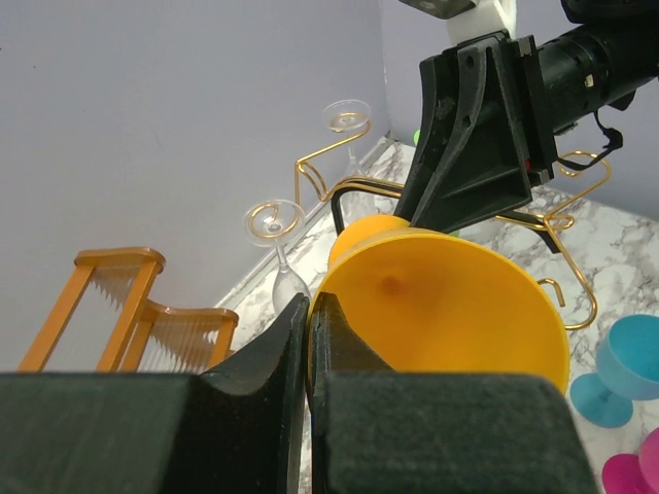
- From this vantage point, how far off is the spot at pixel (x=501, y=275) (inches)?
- Approximately 5.1in.
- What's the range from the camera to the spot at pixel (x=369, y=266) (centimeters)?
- Close to 16.0cm.
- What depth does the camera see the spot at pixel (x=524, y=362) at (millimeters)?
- That's 136mm.
